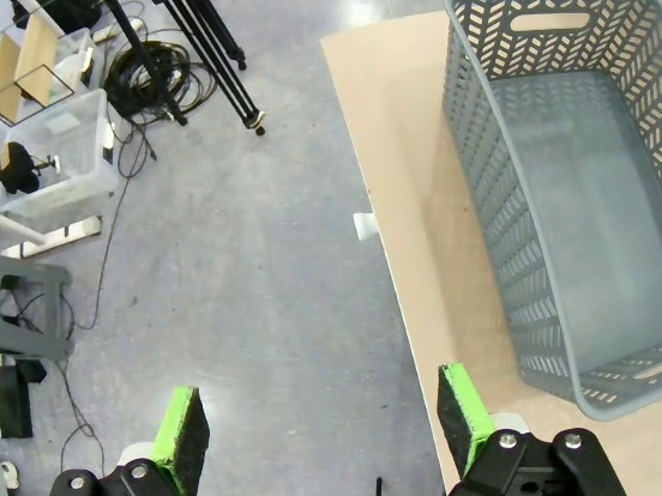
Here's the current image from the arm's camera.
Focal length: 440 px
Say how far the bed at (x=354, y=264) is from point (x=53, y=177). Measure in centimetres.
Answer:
bed not found
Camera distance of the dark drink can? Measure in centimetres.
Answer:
not visible
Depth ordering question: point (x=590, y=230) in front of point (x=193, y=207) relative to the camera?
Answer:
yes
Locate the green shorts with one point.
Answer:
not in this picture
